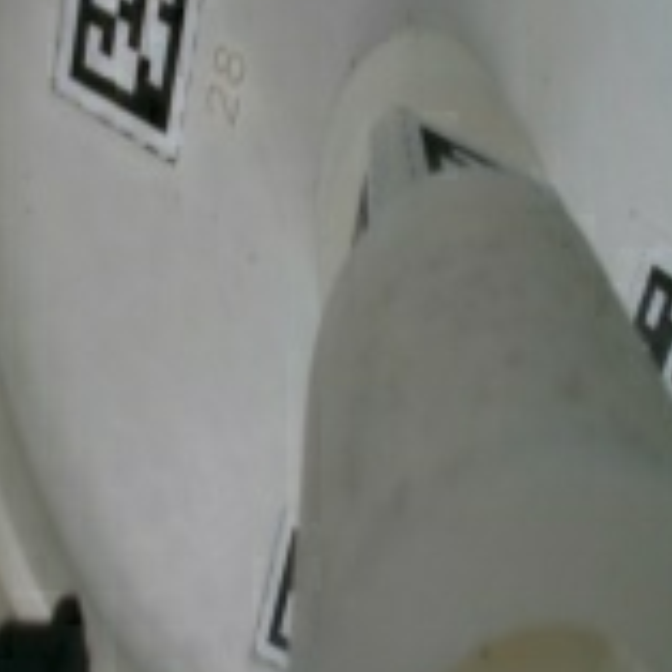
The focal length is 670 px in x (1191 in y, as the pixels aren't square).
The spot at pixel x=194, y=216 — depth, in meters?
0.128 meters
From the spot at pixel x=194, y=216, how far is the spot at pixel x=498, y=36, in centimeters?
6.5 centimeters
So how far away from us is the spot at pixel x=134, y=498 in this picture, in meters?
0.137 meters
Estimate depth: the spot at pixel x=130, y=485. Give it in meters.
0.137 meters
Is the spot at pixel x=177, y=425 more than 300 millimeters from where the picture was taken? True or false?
false
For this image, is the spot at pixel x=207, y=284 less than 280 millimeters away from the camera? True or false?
true
